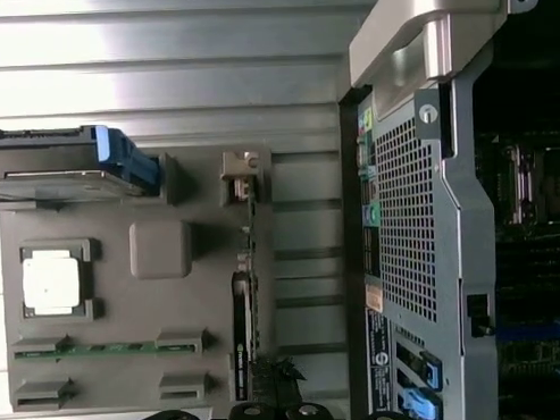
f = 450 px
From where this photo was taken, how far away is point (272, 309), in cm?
36 cm
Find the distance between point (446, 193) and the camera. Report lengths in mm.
217 mm
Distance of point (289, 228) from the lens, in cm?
37 cm
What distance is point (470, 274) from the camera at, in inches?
8 in
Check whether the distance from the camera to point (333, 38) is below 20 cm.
No
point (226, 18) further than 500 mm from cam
No
